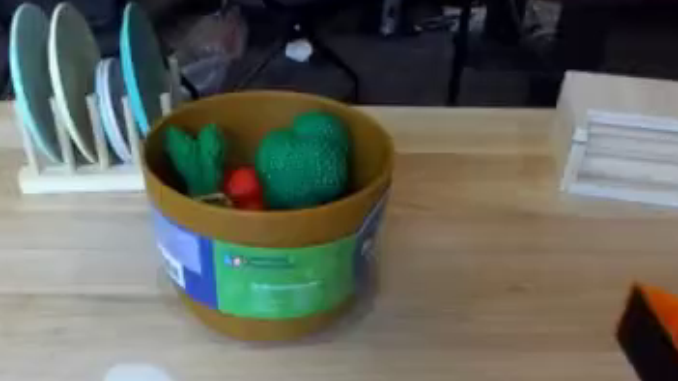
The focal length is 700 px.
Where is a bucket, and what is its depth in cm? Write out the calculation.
Pixel: (269, 267)
Opposite edges: (153, 215), (381, 215)
Apparent span = 381 - 153 = 228 px
Actual span: about 11.9 cm
Depth = focal length * actual span / apparent span = 700 * 11.9 / 228 = 36.5 cm
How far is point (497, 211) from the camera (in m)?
0.52
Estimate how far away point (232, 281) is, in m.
0.37
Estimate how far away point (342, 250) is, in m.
0.36
